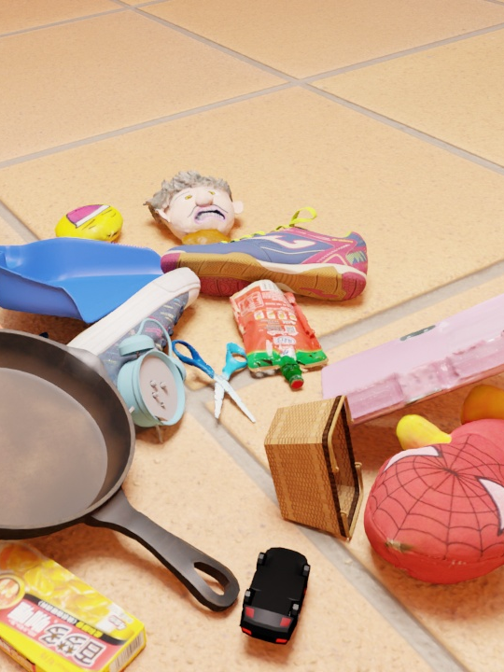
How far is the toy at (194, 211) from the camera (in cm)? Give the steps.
Edges: (146, 205), (243, 205)
Actual size parallel to the image plane ~ 12.8 cm
Size in pixels = 243 - 146 = 97 px
Focal length ~ 860 px
Distance = focal length * actual size / size in pixels = 860 * 12.8 / 97 = 113.5 cm
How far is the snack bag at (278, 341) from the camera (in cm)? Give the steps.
Edges: (244, 287), (300, 388)
Actual size parallel to the image plane ~ 12.6 cm
Size in pixels = sqrt((300 - 244)**2 + (388 - 287)**2) = 115 px
Distance = focal length * actual size / size in pixels = 860 * 12.6 / 115 = 94.2 cm
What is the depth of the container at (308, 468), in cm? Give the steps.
Edges: (311, 401), (342, 539)
Actual size parallel to the image plane ~ 12.0 cm
Size in pixels = sqrt((342 - 311)**2 + (539 - 401)**2) = 141 px
Distance = focal length * actual size / size in pixels = 860 * 12.0 / 141 = 73.2 cm
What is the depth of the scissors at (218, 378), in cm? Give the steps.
Edges: (172, 352), (244, 352)
Actual size parallel to the image plane ~ 7.5 cm
Size in pixels = 244 - 172 = 72 px
Distance = focal length * actual size / size in pixels = 860 * 7.5 / 72 = 89.6 cm
